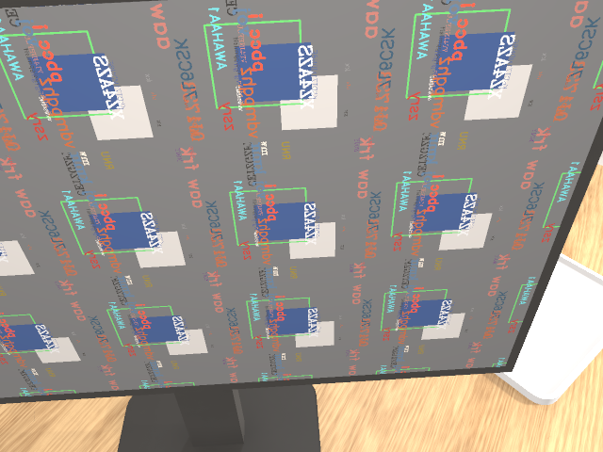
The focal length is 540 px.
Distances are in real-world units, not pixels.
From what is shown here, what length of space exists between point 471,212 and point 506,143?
2.17 inches

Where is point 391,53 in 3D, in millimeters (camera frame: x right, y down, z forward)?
(47, -91, 283)

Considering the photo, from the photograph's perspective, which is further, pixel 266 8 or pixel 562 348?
pixel 562 348

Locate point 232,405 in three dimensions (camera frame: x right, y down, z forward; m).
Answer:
(-0.068, 0.176, 0.527)

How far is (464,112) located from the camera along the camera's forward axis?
1.013 feet

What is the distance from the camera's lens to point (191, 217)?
35.0cm

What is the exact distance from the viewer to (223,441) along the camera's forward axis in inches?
22.62

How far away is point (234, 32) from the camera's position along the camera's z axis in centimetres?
27.1

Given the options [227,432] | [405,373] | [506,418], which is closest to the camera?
[405,373]

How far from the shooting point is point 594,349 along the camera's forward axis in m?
0.65

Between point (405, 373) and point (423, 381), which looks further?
point (423, 381)

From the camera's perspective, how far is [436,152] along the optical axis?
326 millimetres

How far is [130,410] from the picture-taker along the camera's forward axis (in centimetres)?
61.4

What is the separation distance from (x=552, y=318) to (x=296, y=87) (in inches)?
22.07

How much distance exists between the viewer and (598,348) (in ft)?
2.14

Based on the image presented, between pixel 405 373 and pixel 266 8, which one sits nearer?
pixel 266 8

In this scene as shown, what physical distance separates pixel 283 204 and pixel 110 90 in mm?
123

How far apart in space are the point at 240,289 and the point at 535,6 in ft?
0.86

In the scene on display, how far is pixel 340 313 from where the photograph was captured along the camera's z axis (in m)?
0.42

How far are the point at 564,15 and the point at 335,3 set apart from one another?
118mm

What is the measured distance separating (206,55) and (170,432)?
17.99 inches

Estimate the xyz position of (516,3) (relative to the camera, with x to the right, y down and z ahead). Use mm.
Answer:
(108, -112, 268)

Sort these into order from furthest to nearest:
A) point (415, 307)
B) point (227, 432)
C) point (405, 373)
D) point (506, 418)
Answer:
1. point (506, 418)
2. point (227, 432)
3. point (405, 373)
4. point (415, 307)
